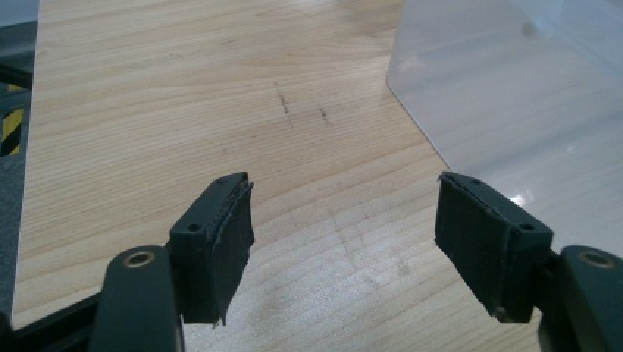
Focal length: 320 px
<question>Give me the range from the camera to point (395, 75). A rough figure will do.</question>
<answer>8 inches</answer>
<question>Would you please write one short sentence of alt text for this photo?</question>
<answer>An open black gripper is seen above a pale wood-grain surface, with a translucent plastic item at the right.</answer>
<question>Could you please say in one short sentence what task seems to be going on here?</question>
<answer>The gripper is open with nothing between its jaws, perhaps about to pick something up, but the exact task isn't clear.</answer>
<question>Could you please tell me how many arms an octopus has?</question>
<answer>Eight arms</answer>
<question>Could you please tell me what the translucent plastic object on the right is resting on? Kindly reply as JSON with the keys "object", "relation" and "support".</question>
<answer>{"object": "translucent plastic object", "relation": "on", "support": "wood-grain tabletop"}</answer>
